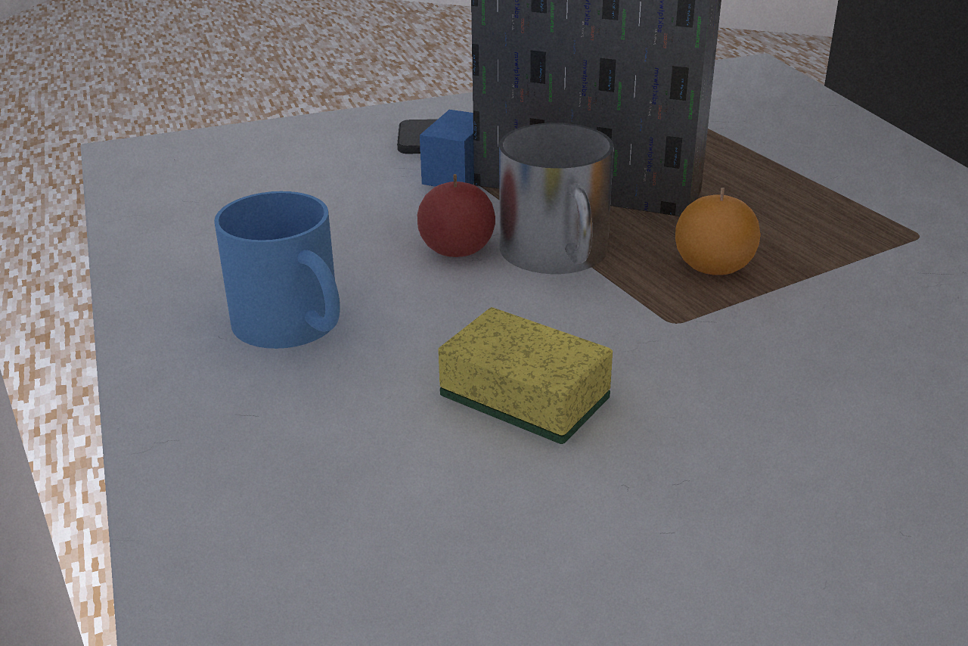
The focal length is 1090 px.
### the depth at the mug at (555, 197)?
Options: 77.6 inches | 120.1 inches | 32.4 inches | 50.2 inches
32.4 inches

### Range to the block at (448, 149)?
Options: 38.3 inches | 18.4 inches
38.3 inches

### what depth is the spot at pixel (569, 337) at
Options: 28.0 inches | 3.3 inches | 6.7 inches | 13.7 inches
28.0 inches

### In terms of distance from the camera, does the spot at pixel (467, 177) exceed the sponge at (525, 374)?
Options: Yes | No
Yes

### Guess how far the spot at pixel (857, 166) is from the lens.
Options: 80.6 inches | 160.6 inches | 40.4 inches
40.4 inches

